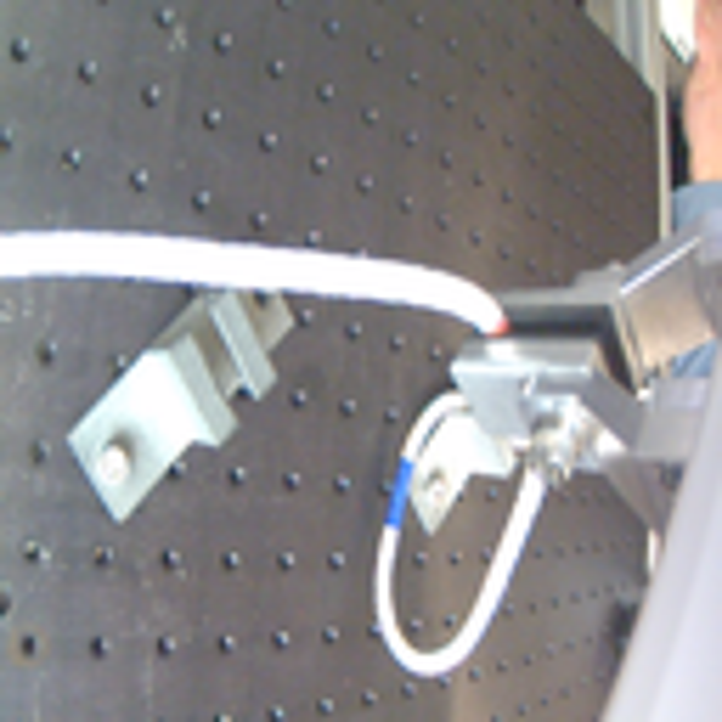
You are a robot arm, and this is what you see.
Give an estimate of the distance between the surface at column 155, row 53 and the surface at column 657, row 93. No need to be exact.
Straight line: 44 cm.
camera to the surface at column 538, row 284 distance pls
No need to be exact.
Estimated at 35 cm.
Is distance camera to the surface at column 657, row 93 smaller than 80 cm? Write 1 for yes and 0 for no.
1
